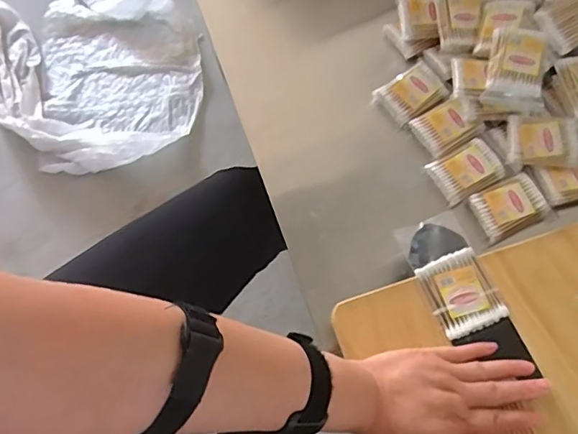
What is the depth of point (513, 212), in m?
0.572
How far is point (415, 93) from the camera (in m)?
0.631
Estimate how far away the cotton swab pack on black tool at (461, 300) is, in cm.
49.6
